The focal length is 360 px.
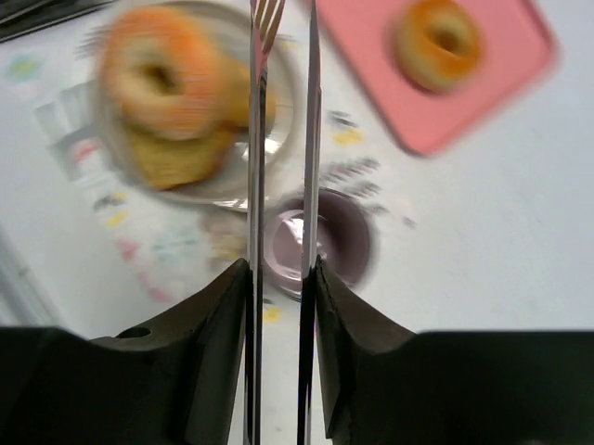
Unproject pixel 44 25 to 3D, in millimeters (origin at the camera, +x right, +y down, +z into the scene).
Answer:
(-228, -183, 324)

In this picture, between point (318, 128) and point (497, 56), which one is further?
point (497, 56)

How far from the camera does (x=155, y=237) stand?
337 millimetres

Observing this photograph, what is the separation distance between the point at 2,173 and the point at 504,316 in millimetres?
514

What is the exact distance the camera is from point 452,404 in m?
0.030

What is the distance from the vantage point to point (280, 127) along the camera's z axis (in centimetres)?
34.7

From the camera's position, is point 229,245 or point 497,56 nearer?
point 229,245

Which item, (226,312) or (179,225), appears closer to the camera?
(226,312)

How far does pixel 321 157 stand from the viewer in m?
0.364

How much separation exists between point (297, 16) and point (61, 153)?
0.262 metres

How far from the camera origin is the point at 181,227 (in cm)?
34.1

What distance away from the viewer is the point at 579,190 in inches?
16.30

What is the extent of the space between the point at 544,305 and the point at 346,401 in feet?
1.435

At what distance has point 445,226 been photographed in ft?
1.263

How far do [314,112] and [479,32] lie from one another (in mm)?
184

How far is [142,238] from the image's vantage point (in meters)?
0.336

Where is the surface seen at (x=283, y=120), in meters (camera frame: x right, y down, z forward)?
(-0.013, -0.102, 0.347)

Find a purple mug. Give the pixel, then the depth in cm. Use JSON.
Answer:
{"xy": [320, 241], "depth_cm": 34.7}
